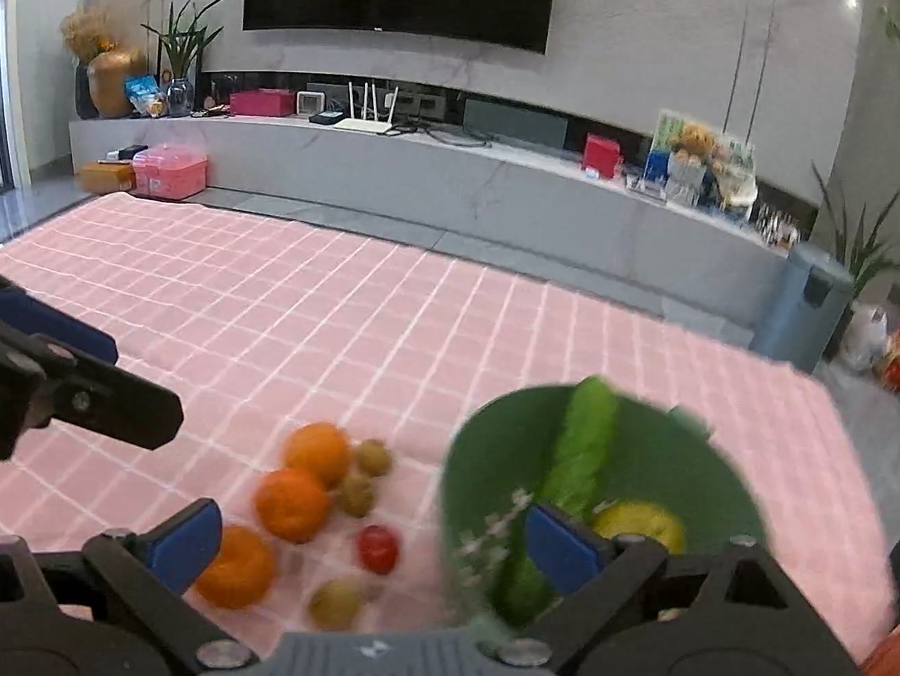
If the brownish fruit located at (x=335, y=600) and the cucumber swapped places, on which side of the cucumber would the brownish fruit located at (x=335, y=600) then be in the image, right or left? Return JSON. -> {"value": "right"}
Treating the image as a 2D array with row 0 at the bottom, is the brownish fruit located at (x=335, y=600) in a higher-numbered row than the cucumber? Return JSON. -> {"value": "no"}
Which of the cucumber or the brownish fruit located at (x=335, y=600) leaves more empty space between itself and the bottom of the image? Return JSON. -> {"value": "the cucumber"}
To touch the oranges and then the cucumber, should the gripper travel to the right or left? Return JSON. -> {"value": "right"}
